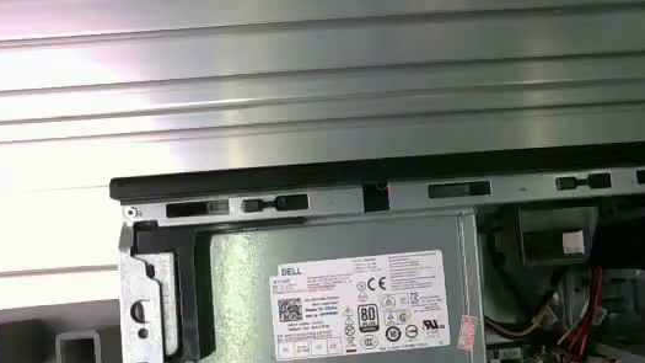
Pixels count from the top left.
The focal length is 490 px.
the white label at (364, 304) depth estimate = 22 centimeters
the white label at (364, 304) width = 4 centimeters
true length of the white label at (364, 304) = 8 centimeters
